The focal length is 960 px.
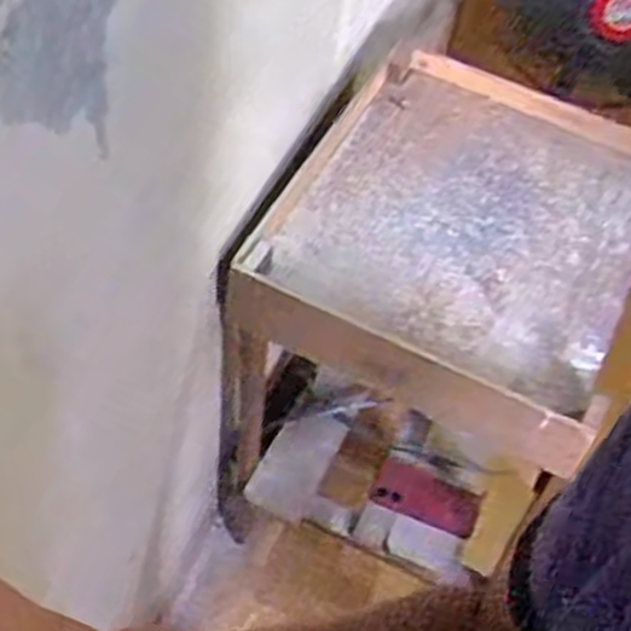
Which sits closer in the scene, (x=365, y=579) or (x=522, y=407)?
(x=522, y=407)

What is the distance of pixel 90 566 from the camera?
1592mm

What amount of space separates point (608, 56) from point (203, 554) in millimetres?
1295

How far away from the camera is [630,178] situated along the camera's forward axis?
140.8cm

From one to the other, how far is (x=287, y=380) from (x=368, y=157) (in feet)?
1.345

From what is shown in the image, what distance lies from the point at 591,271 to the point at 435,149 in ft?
0.948

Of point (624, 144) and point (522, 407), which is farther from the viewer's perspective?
point (624, 144)

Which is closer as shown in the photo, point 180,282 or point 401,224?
point 401,224

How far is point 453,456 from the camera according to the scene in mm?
1642

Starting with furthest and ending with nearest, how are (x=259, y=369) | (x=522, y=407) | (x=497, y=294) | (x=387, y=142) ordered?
(x=259, y=369), (x=387, y=142), (x=497, y=294), (x=522, y=407)

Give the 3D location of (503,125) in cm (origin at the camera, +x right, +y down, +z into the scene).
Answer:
(27.2, -27.6, 142.9)

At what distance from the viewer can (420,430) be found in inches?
65.25

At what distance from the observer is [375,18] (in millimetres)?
1555

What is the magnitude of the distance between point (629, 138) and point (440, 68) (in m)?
0.302

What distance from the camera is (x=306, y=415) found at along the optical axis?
161.8 centimetres

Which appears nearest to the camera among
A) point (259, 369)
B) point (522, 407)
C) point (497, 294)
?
point (522, 407)

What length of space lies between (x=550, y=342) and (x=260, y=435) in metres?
0.586

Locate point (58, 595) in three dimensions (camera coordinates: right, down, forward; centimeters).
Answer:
(-43.6, 47.5, 159.1)

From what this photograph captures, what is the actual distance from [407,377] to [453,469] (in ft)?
1.682

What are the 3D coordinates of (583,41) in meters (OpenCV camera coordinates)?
(0.530, -0.543, 1.968)

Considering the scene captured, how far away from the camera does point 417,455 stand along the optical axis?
1621 mm

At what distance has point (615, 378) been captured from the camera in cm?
117.3

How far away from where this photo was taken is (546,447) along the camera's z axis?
3.729ft
